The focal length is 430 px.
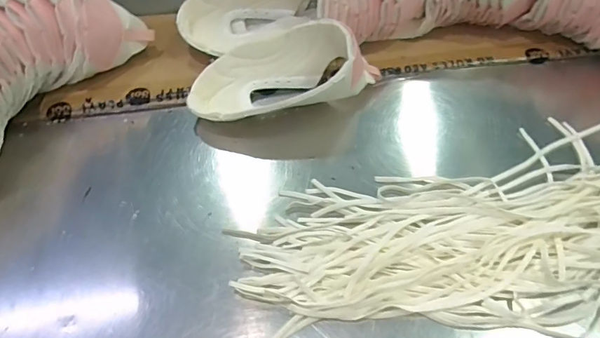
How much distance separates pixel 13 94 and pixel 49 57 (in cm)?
6.8

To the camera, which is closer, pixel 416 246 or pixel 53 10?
pixel 416 246

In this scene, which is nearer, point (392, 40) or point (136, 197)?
point (136, 197)

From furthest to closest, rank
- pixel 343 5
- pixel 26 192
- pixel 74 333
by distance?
pixel 343 5 → pixel 26 192 → pixel 74 333

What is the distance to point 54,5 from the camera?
0.571 metres

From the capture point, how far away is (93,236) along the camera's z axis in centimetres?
48.3

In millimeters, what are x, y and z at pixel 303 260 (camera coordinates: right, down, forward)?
(4, 94, 439)

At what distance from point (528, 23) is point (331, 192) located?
0.416 metres

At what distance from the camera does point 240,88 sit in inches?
23.78

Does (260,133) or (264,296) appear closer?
(264,296)

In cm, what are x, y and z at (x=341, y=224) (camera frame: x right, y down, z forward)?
(4.5, 6.0, 46.2)

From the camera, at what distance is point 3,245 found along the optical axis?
48.7 cm

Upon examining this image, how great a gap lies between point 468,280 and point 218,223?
0.887ft

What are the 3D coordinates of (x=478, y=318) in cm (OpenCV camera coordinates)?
(16.6, 13.8, 39.6)

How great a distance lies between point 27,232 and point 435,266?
45.5 cm

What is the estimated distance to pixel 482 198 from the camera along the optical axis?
1.550 ft

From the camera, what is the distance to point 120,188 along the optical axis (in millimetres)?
523

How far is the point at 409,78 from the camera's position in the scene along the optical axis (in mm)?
623

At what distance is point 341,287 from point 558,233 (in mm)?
233

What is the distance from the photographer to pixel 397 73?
62.4 cm

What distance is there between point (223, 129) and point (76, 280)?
9.89 inches

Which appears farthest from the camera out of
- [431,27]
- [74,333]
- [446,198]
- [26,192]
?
[431,27]

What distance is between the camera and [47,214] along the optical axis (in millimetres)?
503
